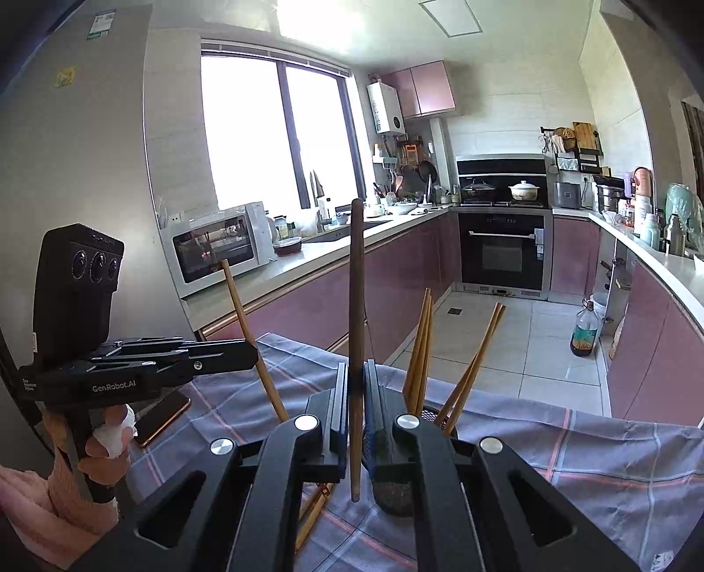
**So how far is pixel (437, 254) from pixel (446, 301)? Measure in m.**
The straight-line distance between pixel (437, 254) and pixel (446, 301) is 0.46 m.

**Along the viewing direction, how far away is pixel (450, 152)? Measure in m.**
Pixel (450, 152) lies at roughly 2.30 m from the camera.

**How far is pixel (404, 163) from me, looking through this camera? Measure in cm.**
The distance between the lens and pixel (404, 163) is 237 cm.

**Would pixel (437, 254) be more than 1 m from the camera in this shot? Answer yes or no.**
yes

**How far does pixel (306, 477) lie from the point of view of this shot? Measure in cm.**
The range from the camera to pixel (306, 477) is 7 cm.

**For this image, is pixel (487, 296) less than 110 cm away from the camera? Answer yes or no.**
no

